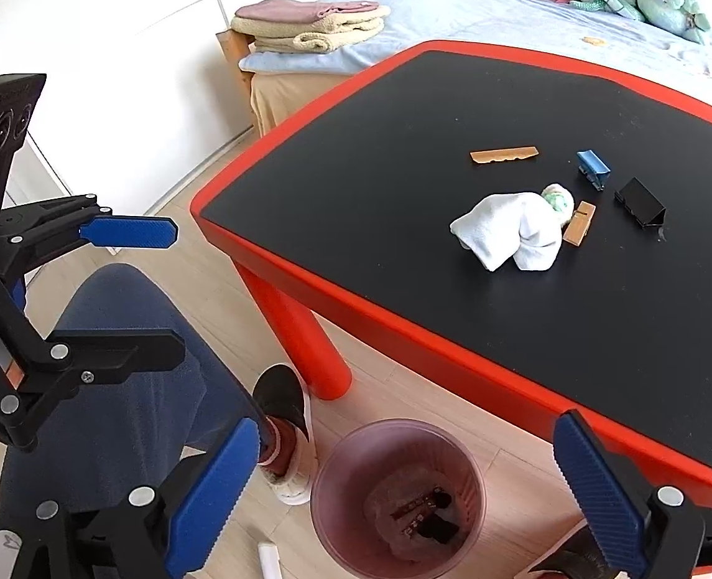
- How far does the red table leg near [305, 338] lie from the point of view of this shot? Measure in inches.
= 23
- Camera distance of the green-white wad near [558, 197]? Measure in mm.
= 233
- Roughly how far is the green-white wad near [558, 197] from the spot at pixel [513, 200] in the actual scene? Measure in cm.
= 6
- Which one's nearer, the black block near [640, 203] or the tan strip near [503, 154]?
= black block
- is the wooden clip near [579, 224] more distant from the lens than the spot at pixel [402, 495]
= No
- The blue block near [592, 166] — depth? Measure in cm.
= 25
